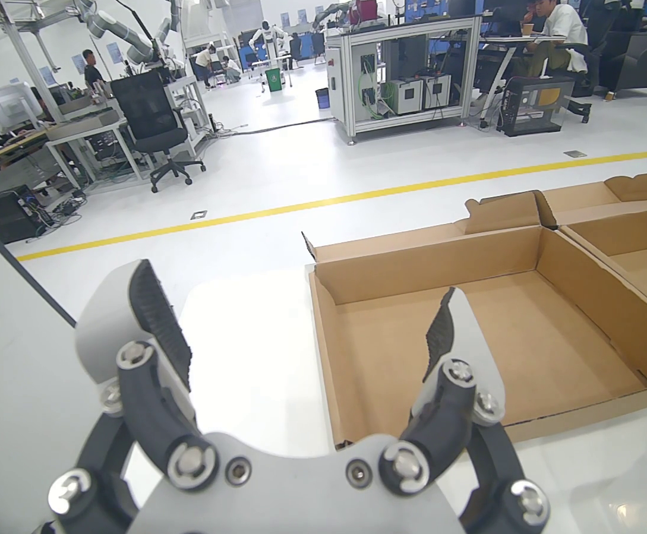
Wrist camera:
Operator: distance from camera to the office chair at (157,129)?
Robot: Depth: 267.1 cm.
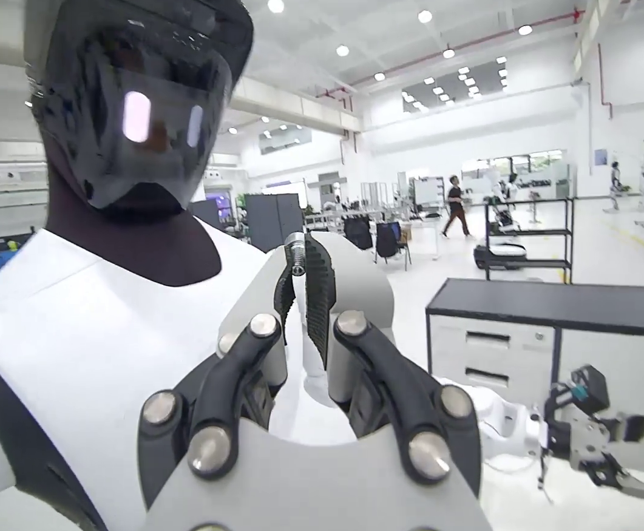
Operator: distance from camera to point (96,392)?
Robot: Depth: 19.5 cm.
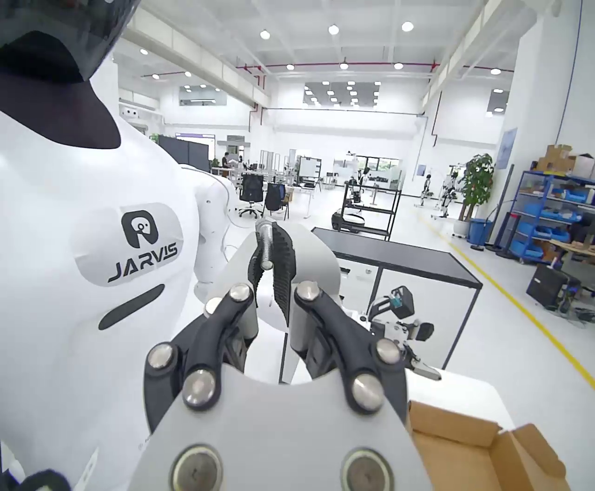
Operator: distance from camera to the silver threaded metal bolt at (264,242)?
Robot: Depth: 12.3 cm.
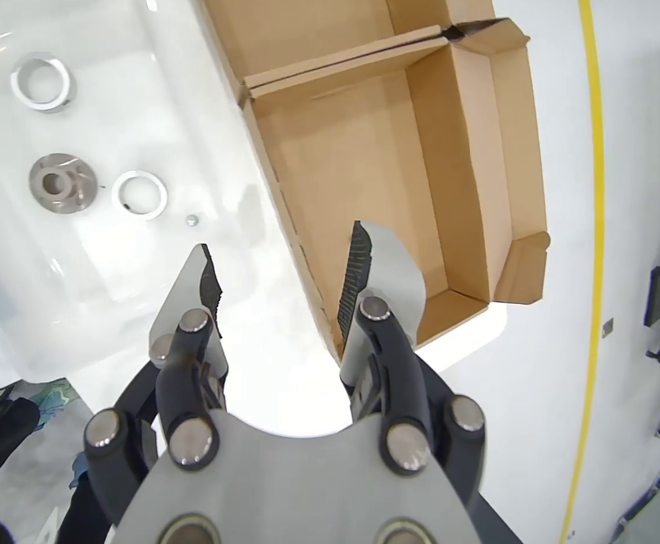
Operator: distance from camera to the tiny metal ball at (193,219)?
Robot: Depth: 28.8 cm.
